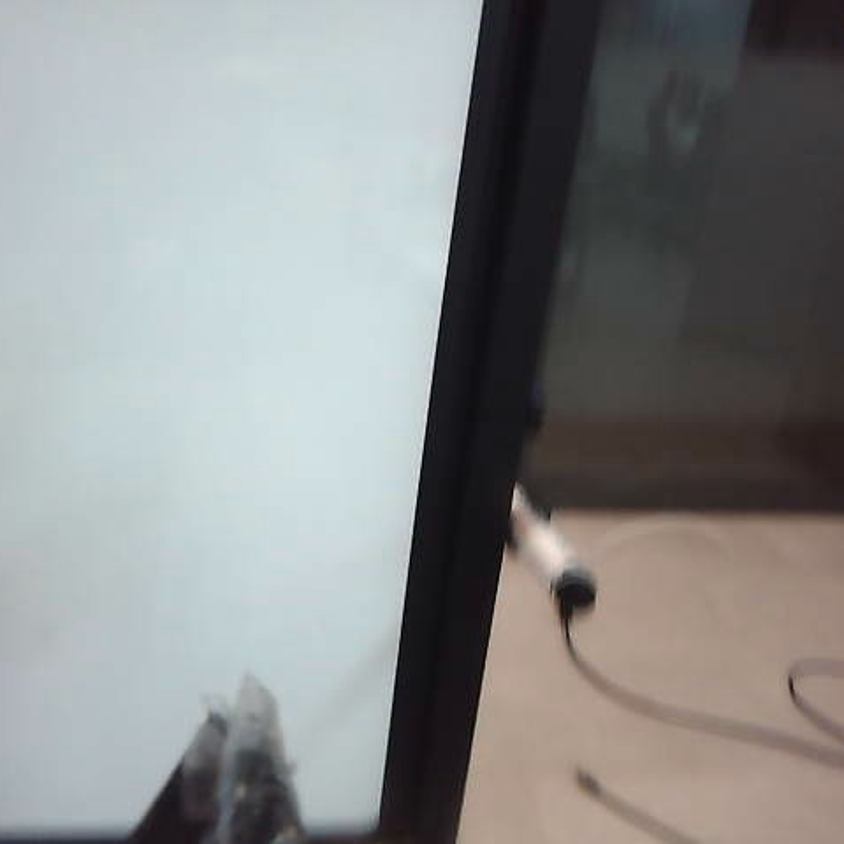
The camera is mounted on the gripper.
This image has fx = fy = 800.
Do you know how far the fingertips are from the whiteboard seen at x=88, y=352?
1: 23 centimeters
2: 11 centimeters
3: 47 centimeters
1
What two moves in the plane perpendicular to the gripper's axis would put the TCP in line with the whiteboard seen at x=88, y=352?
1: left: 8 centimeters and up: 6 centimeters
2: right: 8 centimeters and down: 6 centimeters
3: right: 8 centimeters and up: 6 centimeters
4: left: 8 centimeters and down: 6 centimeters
4
